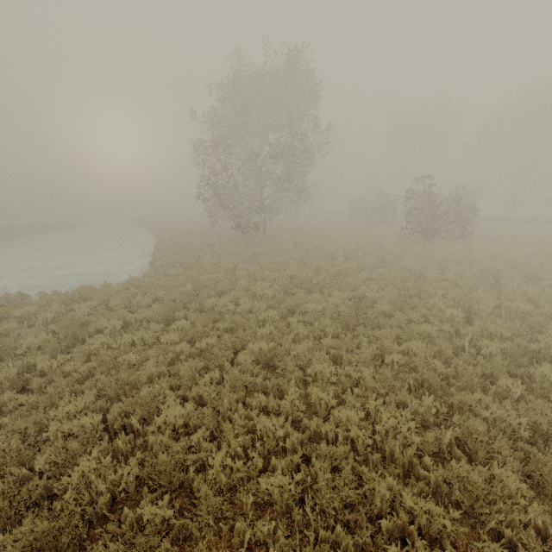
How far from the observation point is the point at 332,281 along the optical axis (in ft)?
41.2

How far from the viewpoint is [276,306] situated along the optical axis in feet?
33.1

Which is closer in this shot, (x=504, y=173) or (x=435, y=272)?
(x=435, y=272)

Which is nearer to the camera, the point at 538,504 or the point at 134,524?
the point at 134,524

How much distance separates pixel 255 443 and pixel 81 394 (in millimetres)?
3907

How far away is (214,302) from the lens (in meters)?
10.2

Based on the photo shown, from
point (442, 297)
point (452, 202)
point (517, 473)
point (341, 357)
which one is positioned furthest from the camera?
point (452, 202)

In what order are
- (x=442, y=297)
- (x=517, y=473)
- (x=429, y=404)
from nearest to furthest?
1. (x=517, y=473)
2. (x=429, y=404)
3. (x=442, y=297)

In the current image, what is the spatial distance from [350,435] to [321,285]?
7.85 meters

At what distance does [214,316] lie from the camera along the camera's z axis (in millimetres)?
9109

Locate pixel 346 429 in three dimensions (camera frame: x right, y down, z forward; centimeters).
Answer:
(128, 280, 501)

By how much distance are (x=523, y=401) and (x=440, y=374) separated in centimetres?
143

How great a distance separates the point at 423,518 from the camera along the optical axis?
3336 mm

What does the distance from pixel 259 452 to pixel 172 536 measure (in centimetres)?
168

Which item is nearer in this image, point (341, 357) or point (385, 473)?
point (385, 473)

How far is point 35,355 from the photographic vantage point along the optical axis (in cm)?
752

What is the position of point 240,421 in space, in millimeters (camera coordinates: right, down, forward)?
(-657, 2668, 5066)

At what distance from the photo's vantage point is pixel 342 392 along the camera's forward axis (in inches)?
245

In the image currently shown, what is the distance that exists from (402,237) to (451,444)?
2005 centimetres

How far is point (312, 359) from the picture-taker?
6566 millimetres
